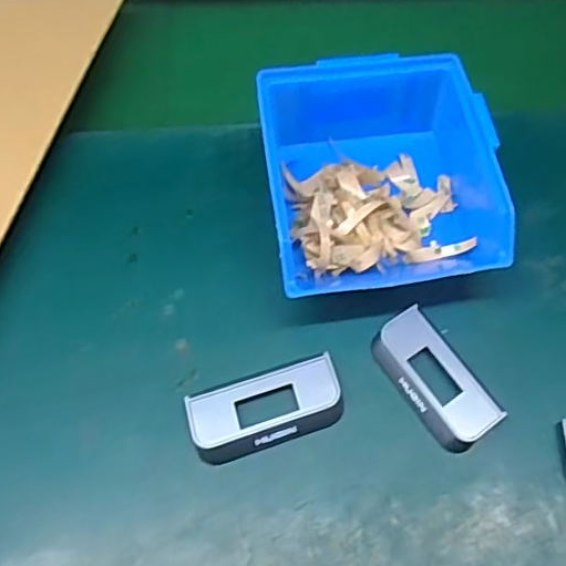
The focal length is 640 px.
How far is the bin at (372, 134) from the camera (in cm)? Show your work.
Opposite edges: (267, 178), (499, 144)
Real size ≈ 13.5 cm
Apparent size = √((499 − 267)² + (178 − 144)²) = 234 px
Distance = focal length × real size / apparent size = 640 × 13.5 / 234 = 36.9 cm
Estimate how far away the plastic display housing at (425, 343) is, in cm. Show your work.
Opposite edges: (386, 322), (482, 437)
Real size ≈ 7.9 cm
Apparent size = √((482 − 386)² + (437 − 322)²) = 150 px
Distance = focal length × real size / apparent size = 640 × 7.9 / 150 = 33.7 cm
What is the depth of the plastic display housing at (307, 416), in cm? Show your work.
Opposite edges: (189, 434), (340, 386)
Real size ≈ 8.0 cm
Apparent size = √((340 − 189)² + (434 − 386)²) = 158 px
Distance = focal length × real size / apparent size = 640 × 8.0 / 158 = 32.4 cm
